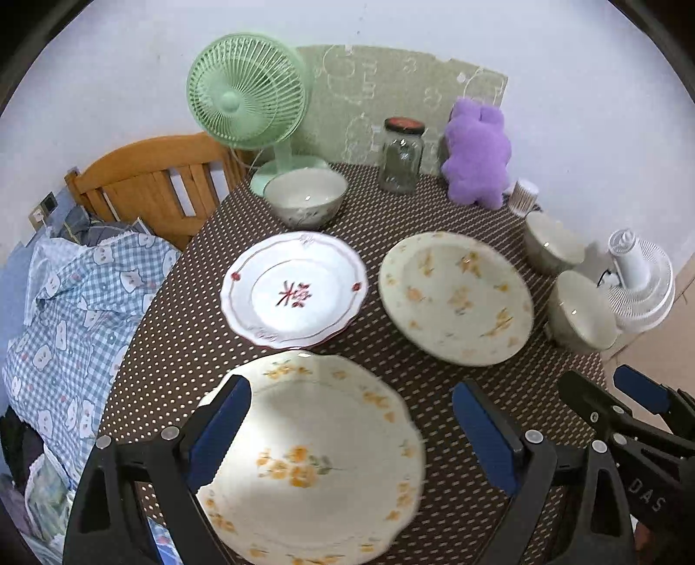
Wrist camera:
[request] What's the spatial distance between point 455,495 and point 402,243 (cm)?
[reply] approximately 31.0 cm
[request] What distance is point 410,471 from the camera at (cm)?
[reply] approximately 18.2 cm
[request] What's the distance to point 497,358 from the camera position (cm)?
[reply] approximately 24.9 cm
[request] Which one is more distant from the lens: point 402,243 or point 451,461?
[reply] point 402,243
